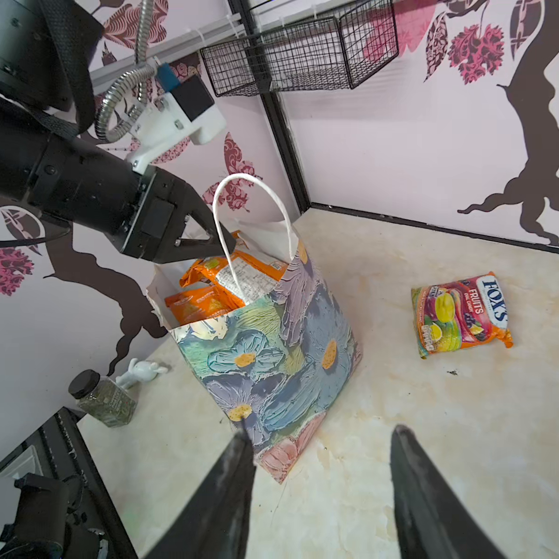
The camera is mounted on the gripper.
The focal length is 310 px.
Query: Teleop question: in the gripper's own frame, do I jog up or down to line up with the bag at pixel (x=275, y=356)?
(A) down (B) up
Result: A
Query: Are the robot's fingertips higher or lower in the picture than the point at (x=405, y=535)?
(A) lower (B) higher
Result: B
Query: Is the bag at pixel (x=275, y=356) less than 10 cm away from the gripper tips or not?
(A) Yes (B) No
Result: B
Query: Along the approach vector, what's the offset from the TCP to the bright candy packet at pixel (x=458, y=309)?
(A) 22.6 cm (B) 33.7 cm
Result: B
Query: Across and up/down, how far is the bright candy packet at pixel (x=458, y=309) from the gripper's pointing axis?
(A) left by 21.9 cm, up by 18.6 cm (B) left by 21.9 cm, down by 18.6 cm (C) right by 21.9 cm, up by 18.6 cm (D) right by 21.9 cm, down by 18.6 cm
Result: D
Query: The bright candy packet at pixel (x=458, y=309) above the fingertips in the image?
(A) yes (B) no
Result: A
